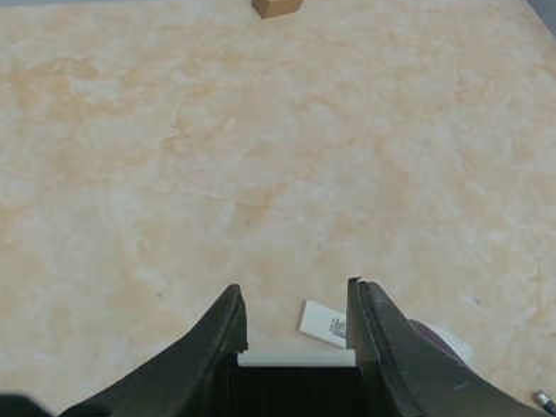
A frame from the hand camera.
Which is closer to where the photo was taken from, point 377,369 or point 148,305?
point 377,369
How far away does point 134,108 sit from the point where this was shot in cm?
54.6
In this picture, how far from the camera is point 14,187 in cm?
47.2
